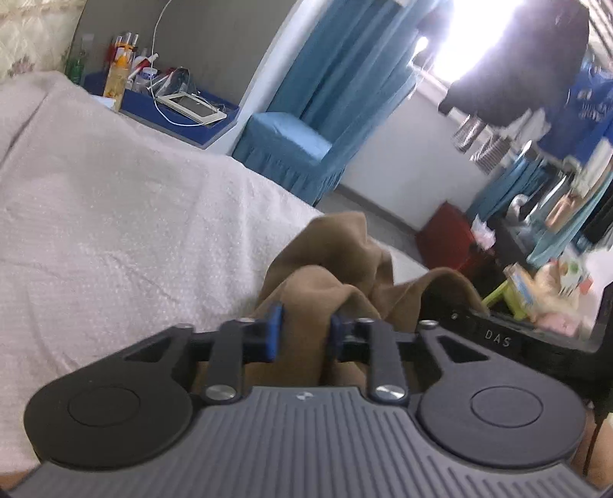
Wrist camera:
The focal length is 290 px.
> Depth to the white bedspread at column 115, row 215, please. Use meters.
0.24 meters
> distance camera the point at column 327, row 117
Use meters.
1.69 meters
